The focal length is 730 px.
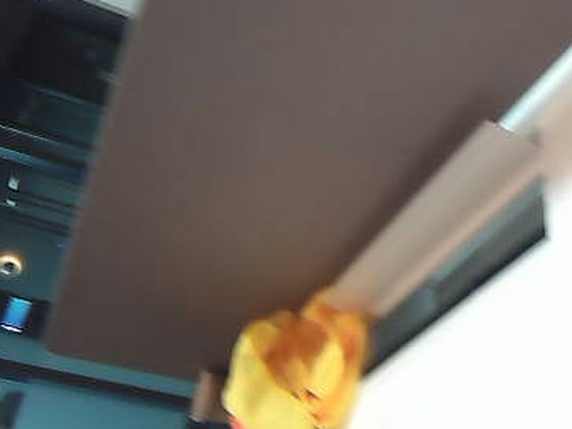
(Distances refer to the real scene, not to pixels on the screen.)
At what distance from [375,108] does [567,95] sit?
0.160 metres

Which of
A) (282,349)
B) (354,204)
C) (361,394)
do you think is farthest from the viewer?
(282,349)

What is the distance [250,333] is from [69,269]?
23.6cm

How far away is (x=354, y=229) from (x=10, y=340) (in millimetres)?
4711

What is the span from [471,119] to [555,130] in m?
0.076

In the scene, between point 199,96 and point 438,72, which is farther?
point 199,96

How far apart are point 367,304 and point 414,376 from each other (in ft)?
0.517

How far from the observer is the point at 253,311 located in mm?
955

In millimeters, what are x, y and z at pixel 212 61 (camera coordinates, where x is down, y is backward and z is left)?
(-124, -597, 59)

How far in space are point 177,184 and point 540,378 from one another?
1.328ft

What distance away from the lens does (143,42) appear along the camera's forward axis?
589 mm

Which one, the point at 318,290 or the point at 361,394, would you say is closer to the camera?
the point at 361,394

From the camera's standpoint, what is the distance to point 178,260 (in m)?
0.865

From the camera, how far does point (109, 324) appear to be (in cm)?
102.6

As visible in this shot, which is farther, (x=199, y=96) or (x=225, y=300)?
(x=225, y=300)

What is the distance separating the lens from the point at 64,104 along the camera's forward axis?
5.219 metres

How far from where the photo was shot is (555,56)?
550 millimetres

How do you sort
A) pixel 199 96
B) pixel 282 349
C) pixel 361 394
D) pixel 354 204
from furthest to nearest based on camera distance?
pixel 282 349
pixel 361 394
pixel 354 204
pixel 199 96

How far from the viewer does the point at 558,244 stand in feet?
1.713

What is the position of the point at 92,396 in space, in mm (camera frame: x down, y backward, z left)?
(735, -3110, 776)

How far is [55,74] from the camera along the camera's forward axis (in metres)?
5.264

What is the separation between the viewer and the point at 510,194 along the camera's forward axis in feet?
2.002

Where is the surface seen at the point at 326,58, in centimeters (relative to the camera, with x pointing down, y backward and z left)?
(-12.5, -58.1, -3.2)
